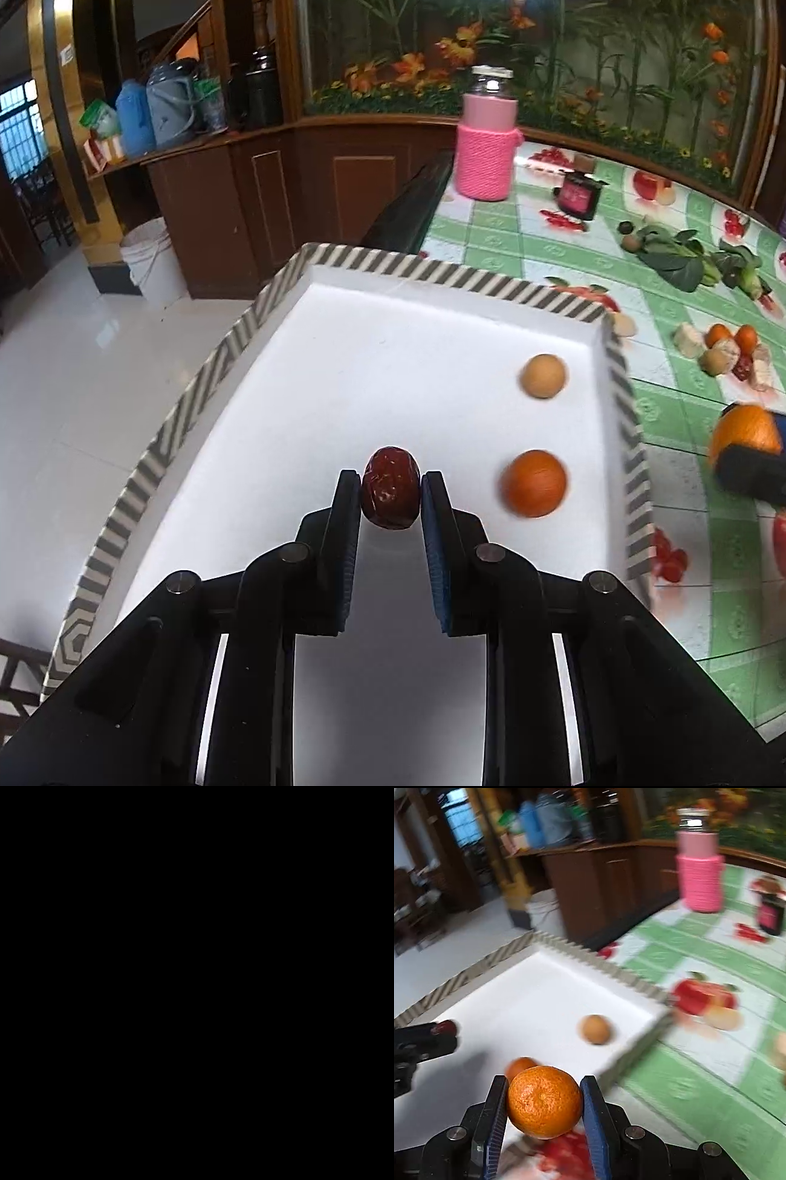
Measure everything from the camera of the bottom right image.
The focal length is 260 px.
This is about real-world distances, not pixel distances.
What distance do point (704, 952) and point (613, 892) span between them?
121.8cm

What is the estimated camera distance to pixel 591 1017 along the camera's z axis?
229 millimetres

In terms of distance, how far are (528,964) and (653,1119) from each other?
0.253m

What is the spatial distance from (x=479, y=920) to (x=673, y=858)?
2487 millimetres

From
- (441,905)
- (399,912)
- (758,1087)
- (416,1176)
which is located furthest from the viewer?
(441,905)

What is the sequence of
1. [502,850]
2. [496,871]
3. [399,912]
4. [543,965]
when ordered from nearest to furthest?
[543,965], [502,850], [496,871], [399,912]

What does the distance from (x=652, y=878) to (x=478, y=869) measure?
11.202 ft

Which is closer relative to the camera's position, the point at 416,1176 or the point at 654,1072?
the point at 416,1176

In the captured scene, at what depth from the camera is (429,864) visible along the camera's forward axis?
3.352m

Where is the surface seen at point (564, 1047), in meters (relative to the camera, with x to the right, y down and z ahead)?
(-0.023, 0.058, 0.235)

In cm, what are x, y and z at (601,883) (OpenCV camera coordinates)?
(8.5, -57.5, 141.1)

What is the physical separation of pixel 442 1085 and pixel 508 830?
1.917 m

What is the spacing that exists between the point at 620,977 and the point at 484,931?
2.636 meters

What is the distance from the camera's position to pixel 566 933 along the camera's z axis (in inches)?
73.90

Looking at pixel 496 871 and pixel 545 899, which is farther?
pixel 496 871

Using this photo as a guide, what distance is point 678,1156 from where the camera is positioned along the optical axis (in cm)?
6.9

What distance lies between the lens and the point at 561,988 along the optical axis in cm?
30.1

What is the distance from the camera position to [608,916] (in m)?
1.553

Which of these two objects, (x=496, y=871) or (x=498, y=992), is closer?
(x=498, y=992)

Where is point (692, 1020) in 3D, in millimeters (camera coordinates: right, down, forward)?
(106, 34, 250)

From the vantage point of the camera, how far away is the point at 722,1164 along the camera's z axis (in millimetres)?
59

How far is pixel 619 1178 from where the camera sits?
0.201ft

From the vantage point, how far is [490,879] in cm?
384.6
